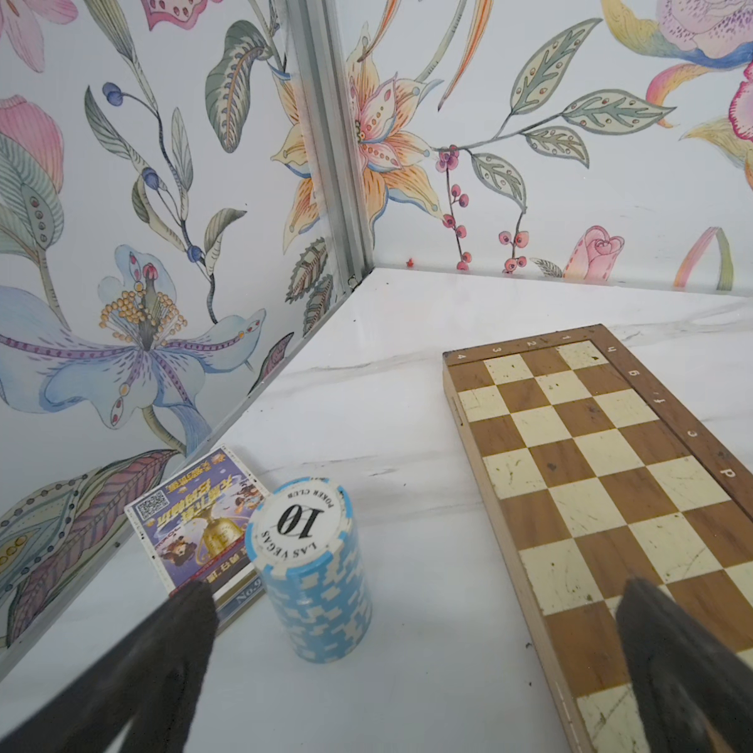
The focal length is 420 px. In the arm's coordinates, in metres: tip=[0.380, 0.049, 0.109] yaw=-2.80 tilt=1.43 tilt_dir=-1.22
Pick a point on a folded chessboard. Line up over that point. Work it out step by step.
Folded chessboard: pixel (637, 508)
Spot straight below the gripper: (441, 752)
Error right in the picture: about 0.093 m
Error up in the picture: about 0.072 m
Picture right, in the arm's axes = (cos(yaw), sin(yaw)) = (cos(-2.80), sin(-2.80)) = (-0.942, -0.335)
Picture up, in the arm's axes = (-sin(yaw), cos(yaw)) = (0.335, -0.942)
Move = error right * picture right + error up * picture up = 0.093 * (-0.942, -0.335) + 0.072 * (0.335, -0.942) = (-0.063, -0.099) m
New position = tip + move = (0.380, 0.049) + (-0.063, -0.099) = (0.317, -0.050) m
Distance to move = sqrt((-0.063)^2 + (-0.099)^2) = 0.117 m
Lined up before the move (within 0.02 m)? 0.117 >= 0.02, so no
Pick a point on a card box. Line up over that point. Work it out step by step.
Card box: pixel (197, 514)
Spot straight below the gripper: (441, 752)
Error right in the picture: about -0.122 m
Error up in the picture: about 0.090 m
Picture right, in the arm's axes = (cos(yaw), sin(yaw)) = (cos(-2.80), sin(-2.80)) = (-0.942, -0.335)
Picture up, in the arm's axes = (-sin(yaw), cos(yaw)) = (0.335, -0.942)
Move = error right * picture right + error up * picture up = -0.122 * (-0.942, -0.335) + 0.090 * (0.335, -0.942) = (0.145, -0.044) m
New position = tip + move = (0.380, 0.049) + (0.145, -0.044) = (0.525, 0.005) m
Distance to move = sqrt(0.145^2 + (-0.044)^2) = 0.152 m
Lined up before the move (within 0.02 m)? 0.152 >= 0.02, so no
